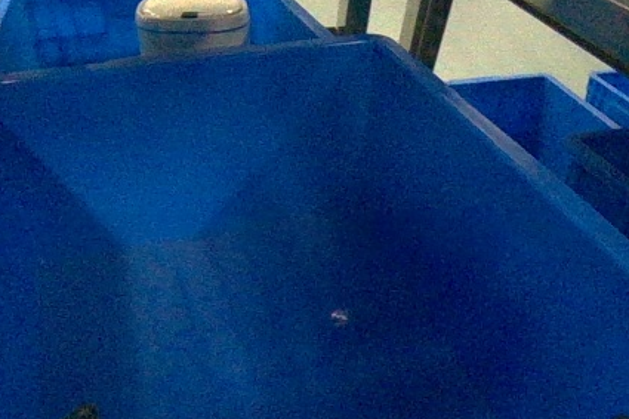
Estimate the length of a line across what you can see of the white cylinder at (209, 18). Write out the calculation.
True span ≈ 13.3 cm
Endpoints: (137, 27), (249, 14)
Span in the image = √((249 - 137)² + (27 - 14)²) = 113 px
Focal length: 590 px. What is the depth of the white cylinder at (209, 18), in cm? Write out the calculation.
Distance from the camera = focal length × true span / span in the image = 590 × 13.3 / 113 = 69.4 cm
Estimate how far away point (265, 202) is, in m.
0.57
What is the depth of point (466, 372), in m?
0.44
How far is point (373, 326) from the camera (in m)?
0.48
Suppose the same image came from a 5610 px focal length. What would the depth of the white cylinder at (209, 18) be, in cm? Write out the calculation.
Distance from the camera = focal length × true span / span in the image = 5610 × 13.3 / 113 = 660.3 cm
